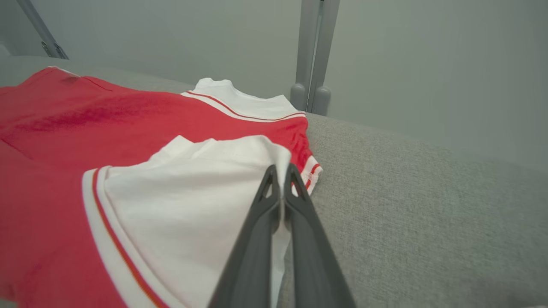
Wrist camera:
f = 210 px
Of the surface at [471, 127] and the surface at [46, 164], the camera is farther from the surface at [471, 127].
Between the surface at [34, 181] and the surface at [370, 38], the nearer to the camera turns out to be the surface at [34, 181].
The picture puts the surface at [452, 272] at a depth of 0.135 m.
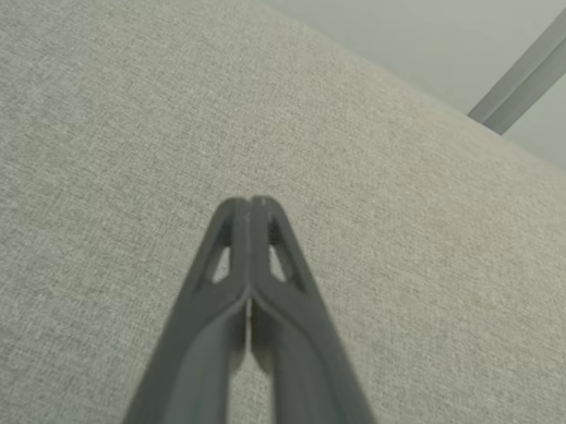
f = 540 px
Of the surface at [431, 103] and the surface at [233, 73], the camera is farther from the surface at [431, 103].
Between the surface at [249, 48] and the surface at [549, 420], the nearer to the camera turns out to be the surface at [549, 420].
The picture puts the surface at [548, 287] at a depth of 0.314 m.
